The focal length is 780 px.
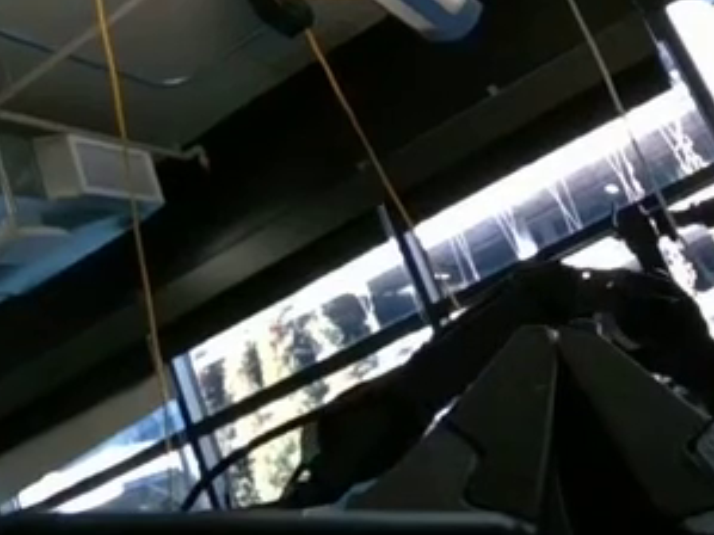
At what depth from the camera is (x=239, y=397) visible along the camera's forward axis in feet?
13.00

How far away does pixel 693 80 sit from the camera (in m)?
2.98

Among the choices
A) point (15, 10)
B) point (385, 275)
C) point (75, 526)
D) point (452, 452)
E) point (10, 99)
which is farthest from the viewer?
point (385, 275)

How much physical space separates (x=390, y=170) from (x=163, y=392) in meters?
1.60

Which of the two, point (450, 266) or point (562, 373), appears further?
point (450, 266)

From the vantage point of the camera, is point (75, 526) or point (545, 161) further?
point (545, 161)

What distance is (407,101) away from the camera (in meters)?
3.35

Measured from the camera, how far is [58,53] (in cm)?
297.4

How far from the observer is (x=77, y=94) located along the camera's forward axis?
322.9 centimetres

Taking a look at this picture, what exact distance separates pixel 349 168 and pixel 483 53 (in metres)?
0.78

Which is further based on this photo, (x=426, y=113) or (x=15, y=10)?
(x=426, y=113)

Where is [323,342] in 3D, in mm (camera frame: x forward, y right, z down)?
(3767, -138, 354)

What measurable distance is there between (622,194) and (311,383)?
1699mm

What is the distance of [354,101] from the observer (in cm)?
346.2

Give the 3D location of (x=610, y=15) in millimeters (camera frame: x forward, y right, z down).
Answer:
(2898, 1002, -998)

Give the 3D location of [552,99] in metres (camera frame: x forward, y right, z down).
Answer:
(3.055, 0.805, -0.689)

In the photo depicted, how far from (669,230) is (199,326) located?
296.6 cm

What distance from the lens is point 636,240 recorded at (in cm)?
143.4

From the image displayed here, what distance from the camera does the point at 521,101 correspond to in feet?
10.24

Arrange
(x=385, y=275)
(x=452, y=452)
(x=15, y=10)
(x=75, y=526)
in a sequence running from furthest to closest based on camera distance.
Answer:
(x=385, y=275) → (x=15, y=10) → (x=452, y=452) → (x=75, y=526)

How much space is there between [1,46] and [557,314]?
109.57 inches

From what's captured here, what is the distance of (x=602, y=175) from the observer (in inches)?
126.09

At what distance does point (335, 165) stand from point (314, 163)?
0.374 ft
